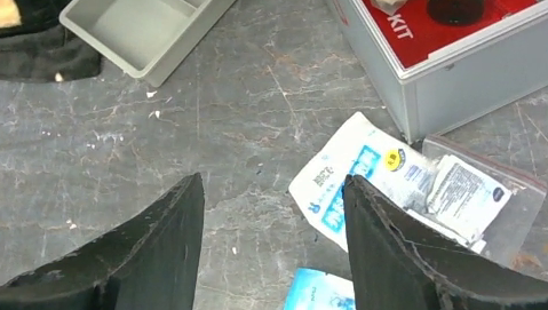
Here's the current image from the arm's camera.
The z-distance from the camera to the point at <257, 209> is 16.2 inches.
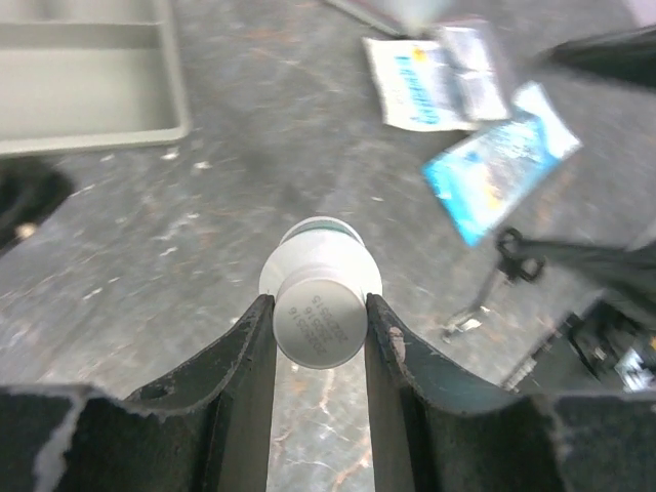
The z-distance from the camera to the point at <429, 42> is 17.0 inches.
